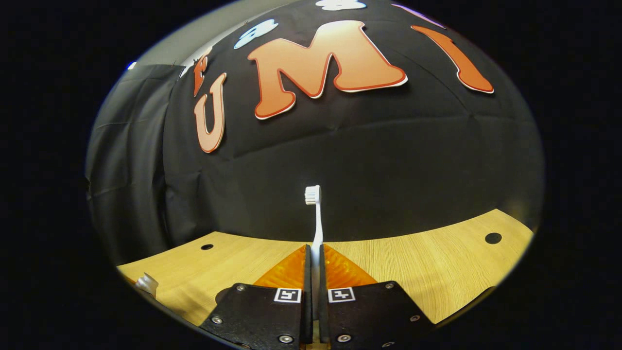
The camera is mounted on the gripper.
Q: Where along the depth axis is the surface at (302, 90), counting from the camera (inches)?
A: It's 10.9in away.
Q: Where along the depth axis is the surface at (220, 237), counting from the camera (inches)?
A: It's 18.3in away.
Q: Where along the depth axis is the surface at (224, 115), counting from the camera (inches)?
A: It's 14.8in away.
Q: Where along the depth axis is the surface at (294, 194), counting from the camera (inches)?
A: It's 14.0in away.
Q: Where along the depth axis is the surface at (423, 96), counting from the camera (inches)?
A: It's 7.7in away.
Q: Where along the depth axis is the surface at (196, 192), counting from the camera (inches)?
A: It's 21.1in away.
